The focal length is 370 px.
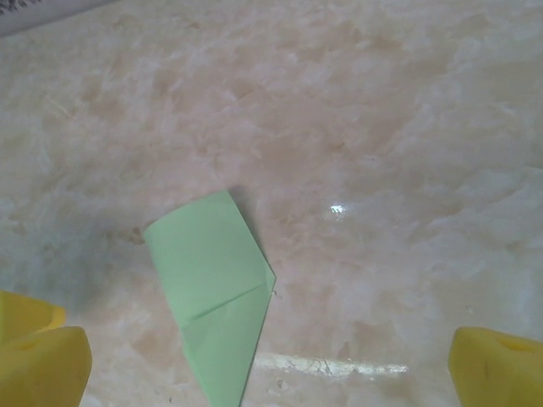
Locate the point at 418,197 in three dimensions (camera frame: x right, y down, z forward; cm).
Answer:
(12.5, -0.5, 31.2)

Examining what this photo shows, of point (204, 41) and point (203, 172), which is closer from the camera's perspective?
point (203, 172)

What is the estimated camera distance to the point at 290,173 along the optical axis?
0.362m

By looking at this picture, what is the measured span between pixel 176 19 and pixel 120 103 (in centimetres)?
15.3

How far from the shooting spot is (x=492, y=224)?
28.5 centimetres

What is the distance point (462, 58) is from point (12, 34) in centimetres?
76.9

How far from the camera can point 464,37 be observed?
0.364 metres

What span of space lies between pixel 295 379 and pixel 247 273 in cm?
9.7

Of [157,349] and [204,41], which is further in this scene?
[204,41]

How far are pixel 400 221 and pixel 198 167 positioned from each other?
21.7 centimetres

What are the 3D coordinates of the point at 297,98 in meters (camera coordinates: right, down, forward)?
(0.028, -0.112, 0.398)

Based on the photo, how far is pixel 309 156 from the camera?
363mm

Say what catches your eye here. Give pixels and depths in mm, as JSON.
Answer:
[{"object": "plane", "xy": [214, 295], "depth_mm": 335}]

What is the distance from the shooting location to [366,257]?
306 mm

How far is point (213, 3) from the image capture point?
1.699 ft

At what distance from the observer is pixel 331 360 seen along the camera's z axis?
0.282 meters

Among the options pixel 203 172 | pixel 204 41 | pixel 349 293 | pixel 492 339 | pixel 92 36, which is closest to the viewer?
pixel 492 339

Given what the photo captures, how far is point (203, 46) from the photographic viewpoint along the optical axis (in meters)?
0.485
